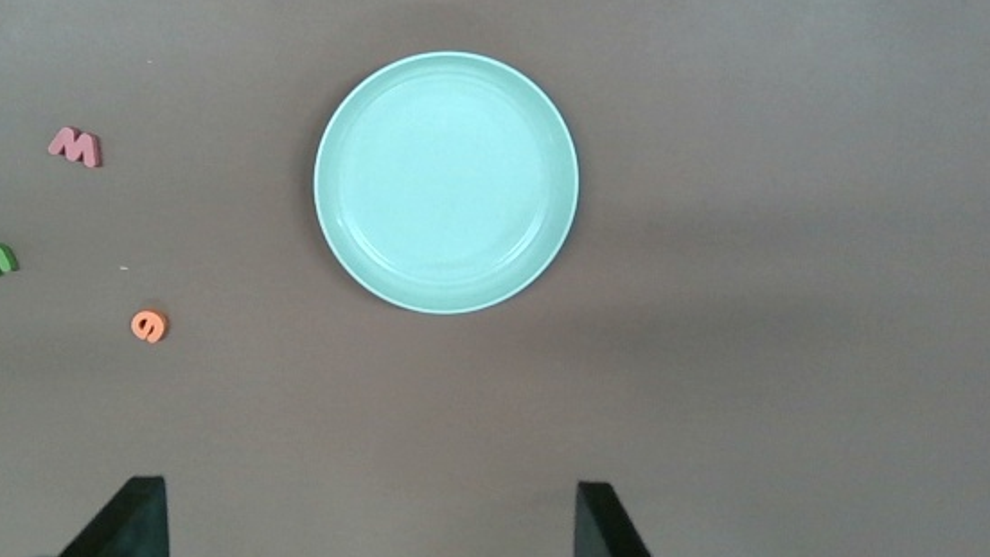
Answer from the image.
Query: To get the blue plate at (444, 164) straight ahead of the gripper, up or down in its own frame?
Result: up
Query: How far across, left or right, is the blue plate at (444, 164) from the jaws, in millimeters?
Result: right by 31mm
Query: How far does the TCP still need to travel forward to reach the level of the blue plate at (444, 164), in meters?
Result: about 0.386m
